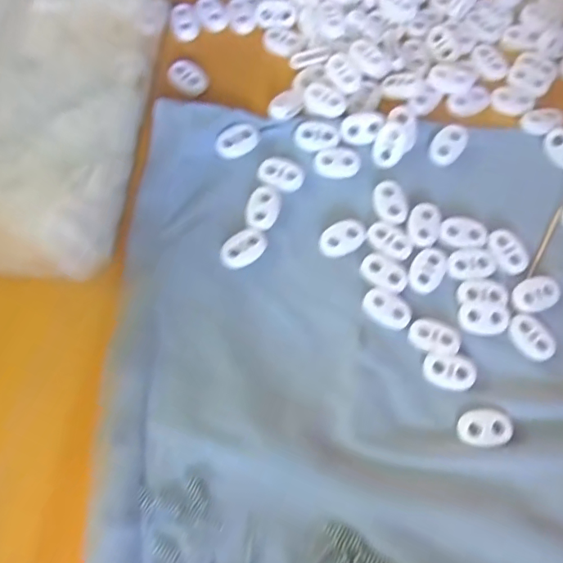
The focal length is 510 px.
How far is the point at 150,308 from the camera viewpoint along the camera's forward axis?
0.231 m

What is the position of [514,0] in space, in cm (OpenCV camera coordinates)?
(12.7, -15.3, 27.8)

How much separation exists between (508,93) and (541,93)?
0.063ft

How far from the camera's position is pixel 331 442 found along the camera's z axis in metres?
0.213

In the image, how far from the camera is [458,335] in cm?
22.6

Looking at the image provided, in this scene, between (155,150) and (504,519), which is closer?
(504,519)

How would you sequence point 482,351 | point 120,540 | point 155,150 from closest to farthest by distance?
point 120,540, point 482,351, point 155,150

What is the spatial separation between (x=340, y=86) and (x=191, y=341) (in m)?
0.149

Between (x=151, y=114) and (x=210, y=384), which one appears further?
(x=151, y=114)

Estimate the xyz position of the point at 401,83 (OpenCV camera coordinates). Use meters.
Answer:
(0.062, -0.102, 0.262)

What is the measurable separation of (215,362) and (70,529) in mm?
90

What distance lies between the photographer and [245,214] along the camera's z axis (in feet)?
0.806

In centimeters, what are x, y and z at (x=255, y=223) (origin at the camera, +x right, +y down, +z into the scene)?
(-1.2, -2.8, 24.3)

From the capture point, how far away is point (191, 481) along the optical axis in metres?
0.212

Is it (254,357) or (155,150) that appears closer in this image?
(254,357)

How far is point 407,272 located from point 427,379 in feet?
0.160

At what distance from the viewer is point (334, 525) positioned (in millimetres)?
206

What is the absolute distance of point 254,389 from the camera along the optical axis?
22.1 centimetres

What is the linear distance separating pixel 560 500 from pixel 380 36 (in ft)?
0.777

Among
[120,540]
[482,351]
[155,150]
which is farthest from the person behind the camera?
[155,150]

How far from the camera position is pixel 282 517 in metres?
0.207

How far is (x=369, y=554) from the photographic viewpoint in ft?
0.666

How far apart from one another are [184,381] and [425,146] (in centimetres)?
16.4
